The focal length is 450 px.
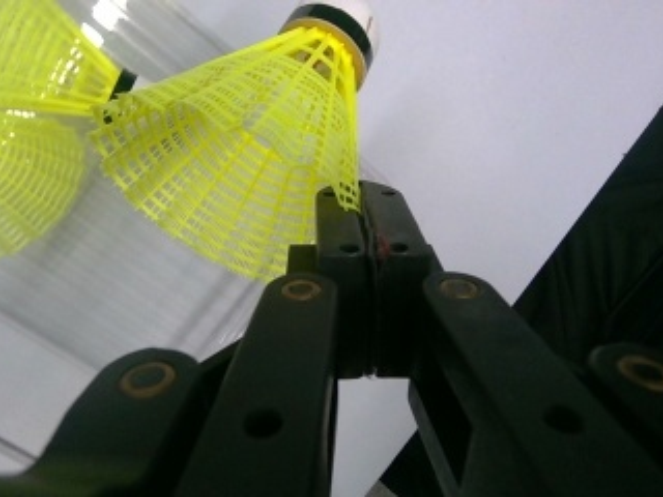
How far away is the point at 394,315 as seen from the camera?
0.088 m

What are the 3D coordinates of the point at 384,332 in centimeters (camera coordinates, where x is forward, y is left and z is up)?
(8.8, -1.0, -1.6)

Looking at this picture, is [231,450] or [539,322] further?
[539,322]

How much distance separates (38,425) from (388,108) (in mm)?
243

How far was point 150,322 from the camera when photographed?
0.229m

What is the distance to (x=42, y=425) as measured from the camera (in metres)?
0.224

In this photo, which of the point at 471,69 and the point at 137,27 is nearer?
the point at 137,27

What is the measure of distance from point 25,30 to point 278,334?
0.173 m

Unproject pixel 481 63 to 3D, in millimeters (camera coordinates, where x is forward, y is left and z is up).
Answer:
(251, -84, 104)

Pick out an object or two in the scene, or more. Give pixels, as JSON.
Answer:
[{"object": "yellow shuttlecock", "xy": [245, 156]}, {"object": "clear box", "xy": [48, 280]}]

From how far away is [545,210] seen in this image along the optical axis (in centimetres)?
27.0

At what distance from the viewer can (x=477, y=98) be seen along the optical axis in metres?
0.253

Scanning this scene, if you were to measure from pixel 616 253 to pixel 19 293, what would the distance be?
0.394m

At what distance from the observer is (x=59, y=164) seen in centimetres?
20.3

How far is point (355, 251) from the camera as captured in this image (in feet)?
0.299

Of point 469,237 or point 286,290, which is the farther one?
point 469,237

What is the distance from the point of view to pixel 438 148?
0.251 meters

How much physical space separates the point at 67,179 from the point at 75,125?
26 millimetres
